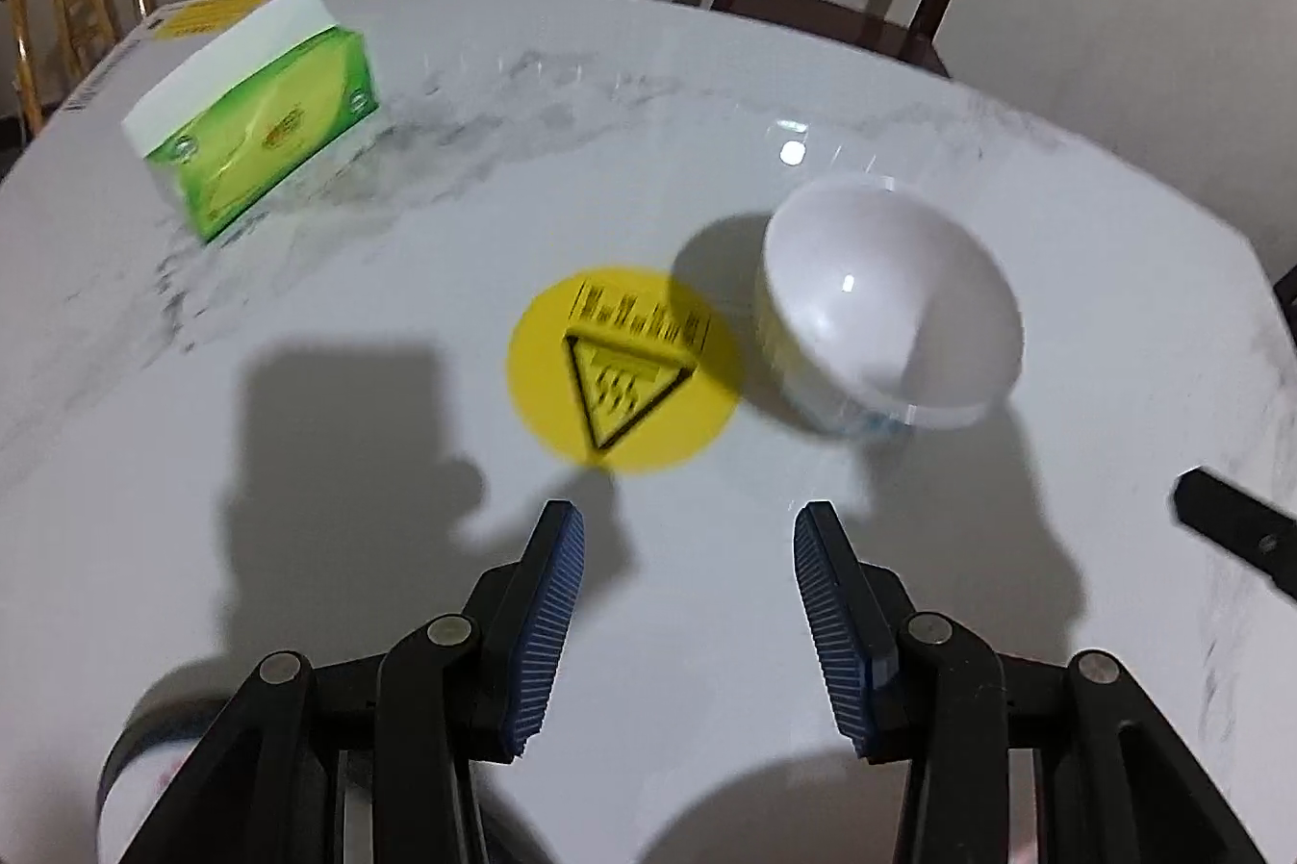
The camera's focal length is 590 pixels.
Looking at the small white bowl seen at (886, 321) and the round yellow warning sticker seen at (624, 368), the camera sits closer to the round yellow warning sticker.
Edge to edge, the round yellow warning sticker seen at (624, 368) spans 0.099 m.
